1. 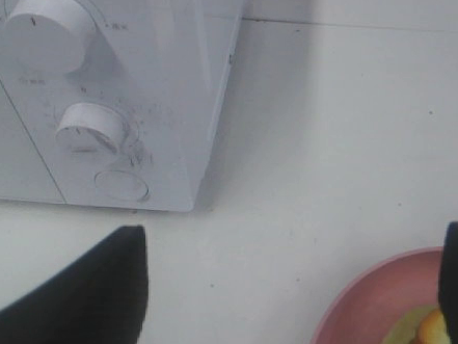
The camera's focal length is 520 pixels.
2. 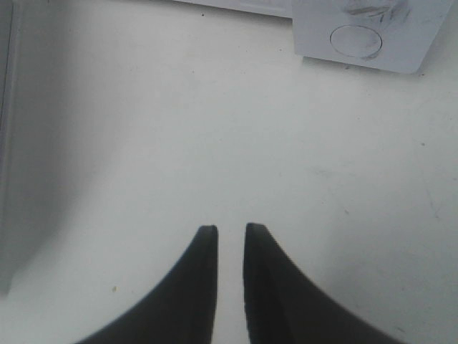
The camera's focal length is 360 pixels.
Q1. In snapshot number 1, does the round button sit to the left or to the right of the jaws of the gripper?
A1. left

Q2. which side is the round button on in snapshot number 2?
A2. right

